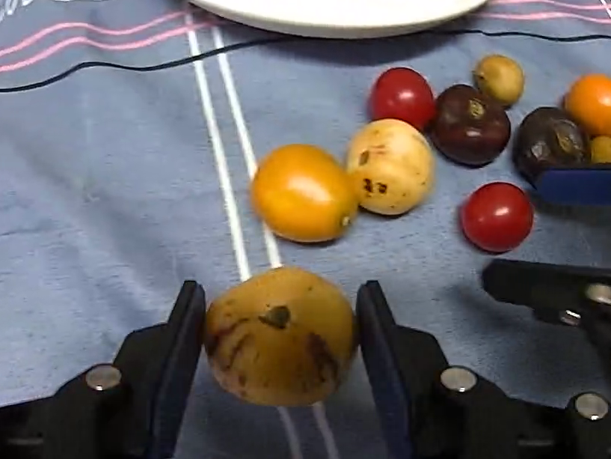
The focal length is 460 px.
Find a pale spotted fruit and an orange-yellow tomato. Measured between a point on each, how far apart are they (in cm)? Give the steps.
Pale spotted fruit: at (390, 165), depth ≈ 17.5 cm
Orange-yellow tomato: at (304, 192), depth ≈ 17.0 cm
Difference across the image ≈ 3.5 cm
Depth difference = 17.5 - 17.0 = 0.5 cm
Straight-line distance = sqrt(difference across the image^2 + depth difference^2) = sqrt(3.5^2 + 0.5^2) = 3.5 cm
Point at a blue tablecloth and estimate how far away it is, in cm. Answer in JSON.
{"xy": [3, 179], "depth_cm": 19.4}
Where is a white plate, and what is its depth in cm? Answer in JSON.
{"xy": [339, 18], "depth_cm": 20.6}
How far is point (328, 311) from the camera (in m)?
0.114
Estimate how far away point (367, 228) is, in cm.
19.5
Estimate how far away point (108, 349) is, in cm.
16.3
